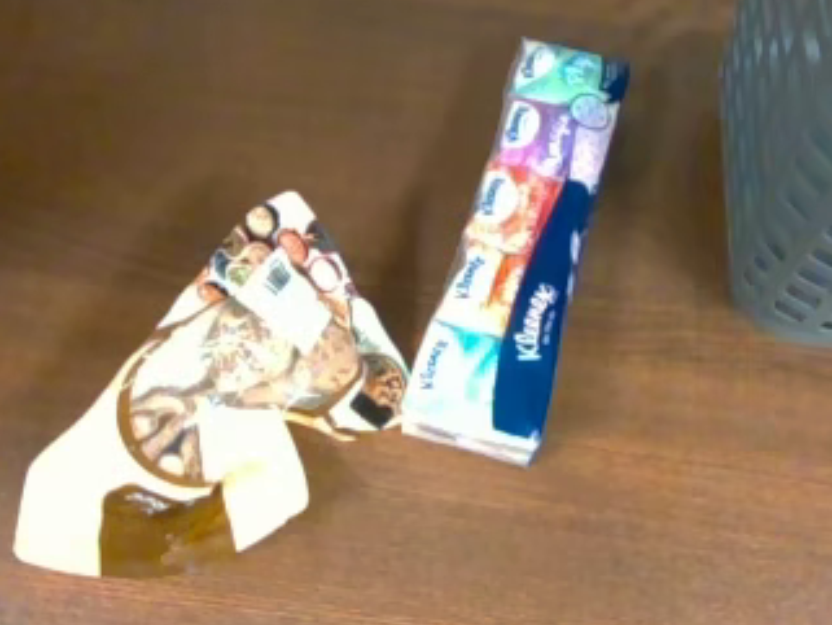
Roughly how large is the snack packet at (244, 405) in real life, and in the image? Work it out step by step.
Real size ≈ 19.2 cm
Edge pixels: (99, 574), (350, 283)
Apparent size = √((350 − 99)² + (574 − 283)²) = 384 px
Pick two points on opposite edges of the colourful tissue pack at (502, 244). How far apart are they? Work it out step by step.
Real size ≈ 6.5 cm
Edge pixels: (462, 235), (575, 263)
Apparent size = √((575 − 462)² + (263 − 235)²) = 116 px
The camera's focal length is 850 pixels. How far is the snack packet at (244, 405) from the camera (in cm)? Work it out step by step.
Depth = focal length × real size ÷ apparent size = 850 × 19.2 ÷ 384 = 42.5 cm
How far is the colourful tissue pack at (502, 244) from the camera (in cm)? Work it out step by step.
Depth = focal length × real size ÷ apparent size = 850 × 6.5 ÷ 116 = 47.6 cm
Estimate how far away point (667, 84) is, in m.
0.605
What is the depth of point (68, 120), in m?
0.589
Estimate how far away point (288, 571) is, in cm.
44.5
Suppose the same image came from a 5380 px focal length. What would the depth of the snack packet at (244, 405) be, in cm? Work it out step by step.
Depth = focal length × real size ÷ apparent size = 5380 × 19.2 ÷ 384 = 269.0 cm
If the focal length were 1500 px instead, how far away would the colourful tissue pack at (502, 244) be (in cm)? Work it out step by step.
Depth = focal length × real size ÷ apparent size = 1500 × 6.5 ÷ 116 = 84.1 cm
